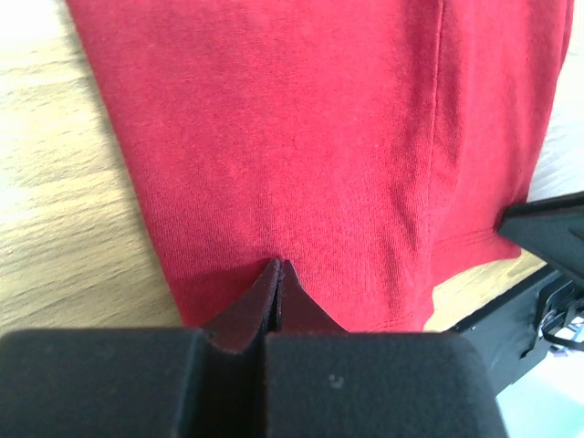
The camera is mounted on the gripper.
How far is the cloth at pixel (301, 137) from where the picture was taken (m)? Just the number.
0.137
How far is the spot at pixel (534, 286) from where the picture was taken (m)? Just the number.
0.312
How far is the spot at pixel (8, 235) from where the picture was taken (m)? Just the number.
0.099
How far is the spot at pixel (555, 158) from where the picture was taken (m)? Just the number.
0.254
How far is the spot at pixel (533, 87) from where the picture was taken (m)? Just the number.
0.201
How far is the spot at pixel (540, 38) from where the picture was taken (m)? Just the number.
0.188
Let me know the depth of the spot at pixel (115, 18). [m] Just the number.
0.093
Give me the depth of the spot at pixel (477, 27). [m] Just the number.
0.161
